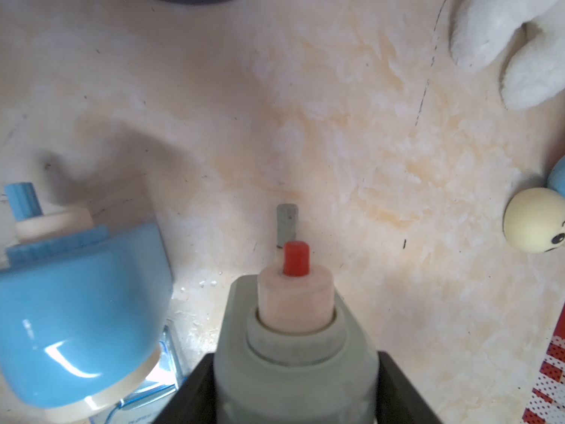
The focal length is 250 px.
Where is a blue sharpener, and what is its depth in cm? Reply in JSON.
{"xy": [67, 312], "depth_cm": 9.8}
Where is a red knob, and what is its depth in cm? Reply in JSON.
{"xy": [296, 257], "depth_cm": 8.1}
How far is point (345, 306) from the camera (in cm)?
9.4
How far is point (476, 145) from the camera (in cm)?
27.3
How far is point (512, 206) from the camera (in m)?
0.292
